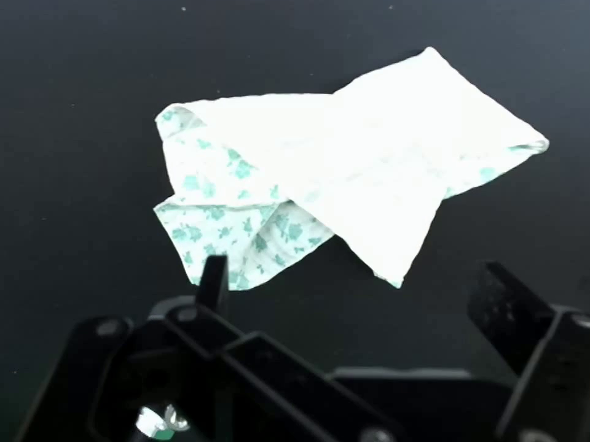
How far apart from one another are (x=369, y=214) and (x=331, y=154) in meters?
0.05

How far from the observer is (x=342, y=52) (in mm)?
331

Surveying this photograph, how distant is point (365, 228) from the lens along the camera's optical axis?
32.4 centimetres

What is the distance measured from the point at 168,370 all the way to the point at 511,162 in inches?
13.00

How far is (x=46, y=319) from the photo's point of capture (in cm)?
41.7

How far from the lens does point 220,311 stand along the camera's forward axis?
0.13 meters

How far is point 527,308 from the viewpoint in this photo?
0.13 m

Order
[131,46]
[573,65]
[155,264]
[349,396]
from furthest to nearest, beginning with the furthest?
[155,264]
[573,65]
[131,46]
[349,396]

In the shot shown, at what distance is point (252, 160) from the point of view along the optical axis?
316mm

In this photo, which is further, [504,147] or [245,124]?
[504,147]

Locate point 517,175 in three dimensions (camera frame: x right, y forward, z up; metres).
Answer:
(0.180, 0.378, 0.037)

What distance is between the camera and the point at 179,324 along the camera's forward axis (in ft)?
0.36

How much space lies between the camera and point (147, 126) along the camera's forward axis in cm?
34.6

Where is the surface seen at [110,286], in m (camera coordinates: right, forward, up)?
(-0.170, 0.405, -0.061)

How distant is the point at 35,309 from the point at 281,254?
0.25 meters

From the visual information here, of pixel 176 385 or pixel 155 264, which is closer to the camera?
pixel 176 385

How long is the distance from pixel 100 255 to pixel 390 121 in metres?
0.27

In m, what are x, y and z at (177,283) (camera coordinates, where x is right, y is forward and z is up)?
(-0.107, 0.407, -0.058)

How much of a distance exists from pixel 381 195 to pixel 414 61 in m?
0.10

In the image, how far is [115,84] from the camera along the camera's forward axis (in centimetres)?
33.1

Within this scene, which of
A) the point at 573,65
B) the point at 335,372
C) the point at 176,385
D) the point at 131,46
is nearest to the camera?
the point at 176,385

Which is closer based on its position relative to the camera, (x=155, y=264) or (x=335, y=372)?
(x=155, y=264)
